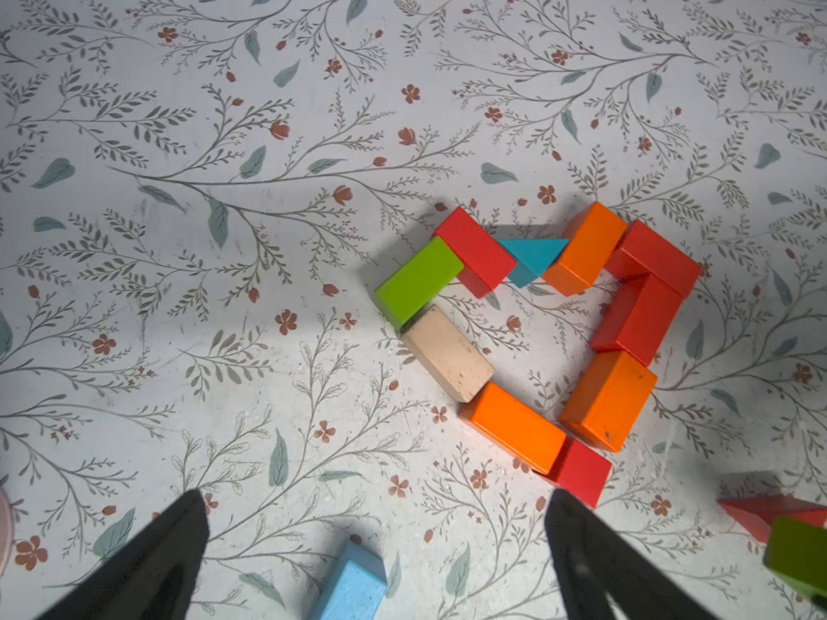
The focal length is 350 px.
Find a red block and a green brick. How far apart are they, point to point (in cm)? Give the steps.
Red block: at (490, 263), depth ≈ 24.8 cm
Green brick: at (407, 291), depth ≈ 23.8 cm
Offset in the image plane ≈ 6.3 cm
Depth offset = 24.8 - 23.8 = 1.0 cm
Total distance = √(offset in the image plane² + depth offset²) = √(6.3² + 1.0²) = 6.4 cm
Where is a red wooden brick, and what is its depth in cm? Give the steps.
Location: (645, 306)
Opposite edges: (622, 350), (658, 278)
Size in the image = √((658 - 622)² + (350 - 278)²) = 80 px
Physical size ≈ 5.9 cm
Distance = focal length · physical size / size in the image = 350 · 5.9 / 80 = 25.8 cm
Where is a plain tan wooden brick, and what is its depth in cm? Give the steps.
Location: (448, 356)
Opposite edges: (416, 320), (479, 390)
Size in the image = √((479 - 416)² + (390 - 320)²) = 94 px
Physical size ≈ 6.0 cm
Distance = focal length · physical size / size in the image = 350 · 6.0 / 94 = 22.3 cm
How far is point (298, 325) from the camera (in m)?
0.257
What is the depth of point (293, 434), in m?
0.243
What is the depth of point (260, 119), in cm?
28.7
